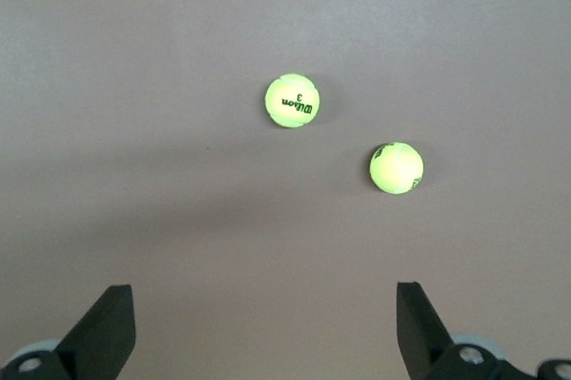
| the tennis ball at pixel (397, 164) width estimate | 0.066 m. |
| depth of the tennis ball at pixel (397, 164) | 0.570 m. |
